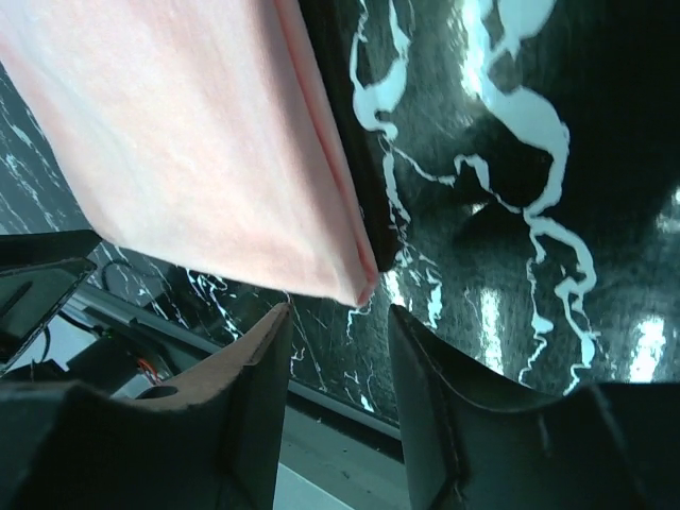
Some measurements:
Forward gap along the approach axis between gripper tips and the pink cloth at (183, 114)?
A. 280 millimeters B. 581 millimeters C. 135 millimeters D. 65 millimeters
D
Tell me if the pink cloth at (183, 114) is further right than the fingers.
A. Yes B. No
B
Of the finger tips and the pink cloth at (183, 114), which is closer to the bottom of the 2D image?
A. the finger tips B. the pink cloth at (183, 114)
A
